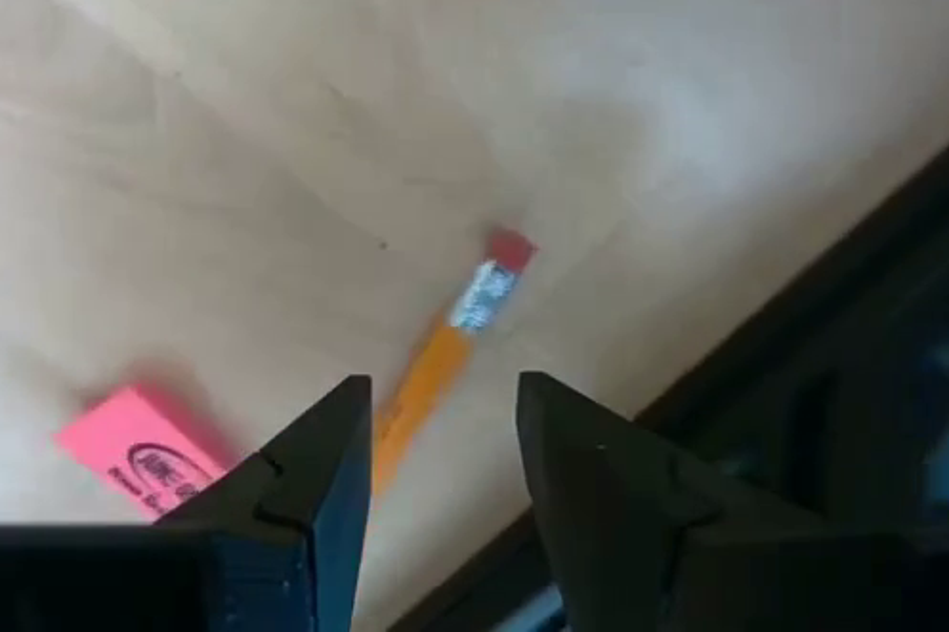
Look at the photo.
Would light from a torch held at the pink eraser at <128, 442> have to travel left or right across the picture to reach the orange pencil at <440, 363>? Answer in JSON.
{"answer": "right"}
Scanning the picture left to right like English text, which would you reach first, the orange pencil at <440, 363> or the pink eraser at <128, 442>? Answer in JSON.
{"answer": "the pink eraser"}
